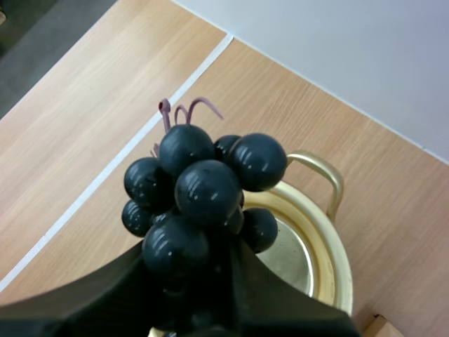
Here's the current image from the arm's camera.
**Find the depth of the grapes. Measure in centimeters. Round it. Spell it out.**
nine centimetres

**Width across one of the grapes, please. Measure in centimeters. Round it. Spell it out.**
two centimetres

